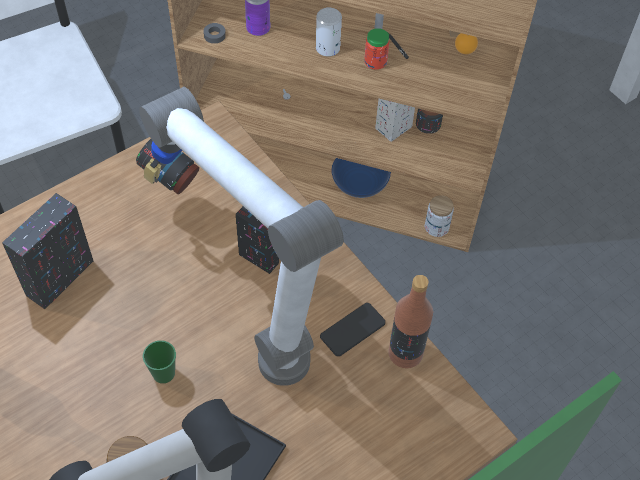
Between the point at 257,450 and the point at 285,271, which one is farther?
the point at 257,450

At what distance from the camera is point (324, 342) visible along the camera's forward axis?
2.160 meters

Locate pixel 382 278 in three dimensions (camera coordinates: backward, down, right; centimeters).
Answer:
(-299.0, 11.6, 18.9)

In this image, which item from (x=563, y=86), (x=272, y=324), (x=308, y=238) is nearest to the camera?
(x=308, y=238)

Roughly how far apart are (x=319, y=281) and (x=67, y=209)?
0.578m

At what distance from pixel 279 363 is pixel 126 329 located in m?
0.379

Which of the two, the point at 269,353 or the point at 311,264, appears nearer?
the point at 311,264

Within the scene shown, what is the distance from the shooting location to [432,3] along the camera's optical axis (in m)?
2.369

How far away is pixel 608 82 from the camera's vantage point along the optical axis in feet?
11.311

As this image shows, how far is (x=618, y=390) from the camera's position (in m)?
2.804

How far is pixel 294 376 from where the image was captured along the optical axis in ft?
6.831

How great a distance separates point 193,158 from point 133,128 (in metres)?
1.560

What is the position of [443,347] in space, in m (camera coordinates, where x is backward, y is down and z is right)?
(-2.867, 0.311, 0.357)

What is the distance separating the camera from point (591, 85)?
11.280 feet

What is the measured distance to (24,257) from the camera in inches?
79.49

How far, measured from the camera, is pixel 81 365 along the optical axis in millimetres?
2122

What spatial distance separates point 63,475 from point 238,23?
5.217 feet
